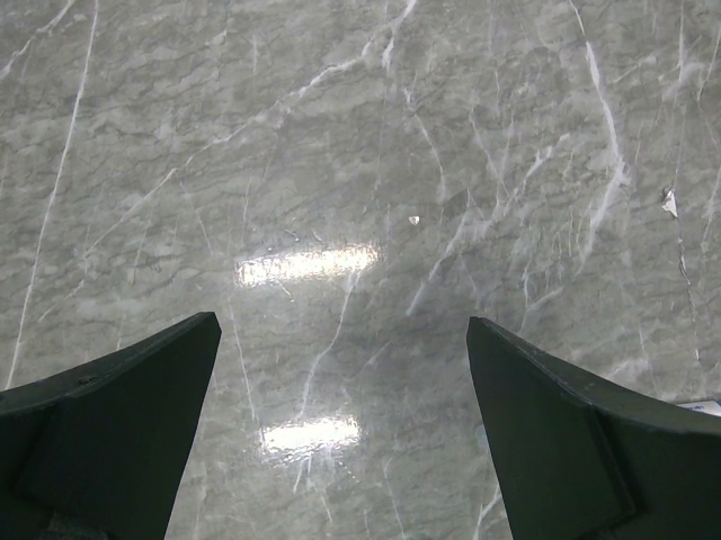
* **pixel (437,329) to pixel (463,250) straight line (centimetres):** 5.8
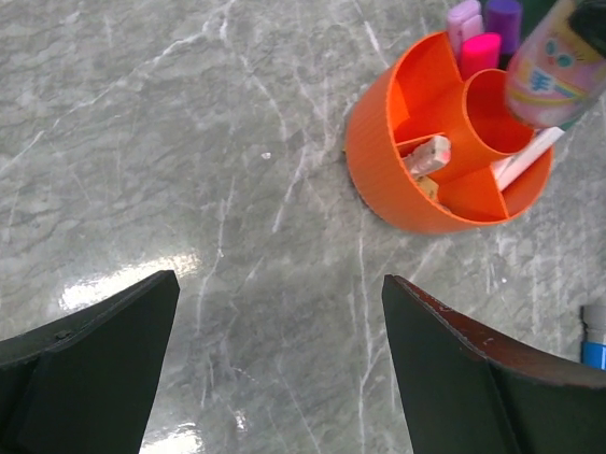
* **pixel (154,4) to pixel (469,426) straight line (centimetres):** 39.6
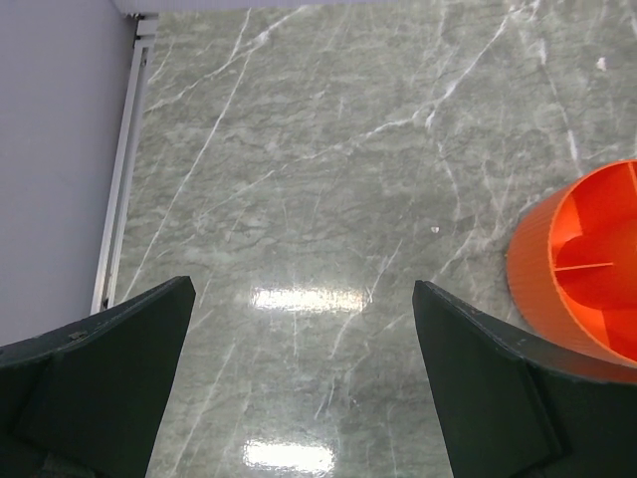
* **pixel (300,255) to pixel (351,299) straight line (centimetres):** 6.7
